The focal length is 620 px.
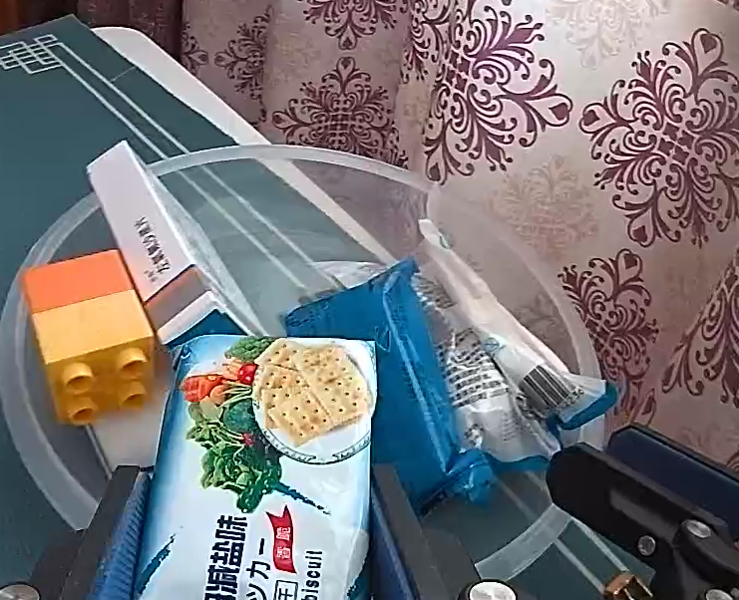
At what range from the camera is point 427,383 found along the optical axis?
7.83 inches

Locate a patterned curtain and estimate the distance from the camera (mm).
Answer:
(655,100), 334 mm

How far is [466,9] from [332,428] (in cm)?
28.7

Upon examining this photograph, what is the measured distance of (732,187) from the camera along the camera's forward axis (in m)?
0.316

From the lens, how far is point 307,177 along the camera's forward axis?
30.0cm

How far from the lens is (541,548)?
0.565 feet

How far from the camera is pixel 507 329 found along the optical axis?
0.219 meters

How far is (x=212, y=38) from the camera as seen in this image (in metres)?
0.703

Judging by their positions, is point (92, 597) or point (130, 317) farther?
point (130, 317)

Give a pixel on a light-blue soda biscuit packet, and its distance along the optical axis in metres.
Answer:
(256, 548), 0.095 metres

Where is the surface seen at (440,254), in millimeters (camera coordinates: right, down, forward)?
(29, -18, 249)

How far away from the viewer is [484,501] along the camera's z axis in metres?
0.196

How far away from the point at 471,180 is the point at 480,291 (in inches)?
6.02

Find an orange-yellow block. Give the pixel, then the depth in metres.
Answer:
[92, 344], 0.153 metres

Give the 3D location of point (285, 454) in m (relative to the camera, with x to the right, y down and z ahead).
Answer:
(-0.015, 0.028, 0.109)

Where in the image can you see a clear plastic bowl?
[506, 239]

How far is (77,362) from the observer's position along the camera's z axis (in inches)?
5.95

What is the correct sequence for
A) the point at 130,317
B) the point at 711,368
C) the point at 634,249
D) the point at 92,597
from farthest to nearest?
the point at 634,249 → the point at 711,368 → the point at 130,317 → the point at 92,597

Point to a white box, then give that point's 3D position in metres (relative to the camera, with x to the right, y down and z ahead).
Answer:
(152, 244), at (-0.068, -0.018, 0.185)

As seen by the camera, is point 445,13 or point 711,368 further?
point 445,13

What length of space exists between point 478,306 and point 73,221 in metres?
0.163

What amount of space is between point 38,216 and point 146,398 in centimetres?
15.9
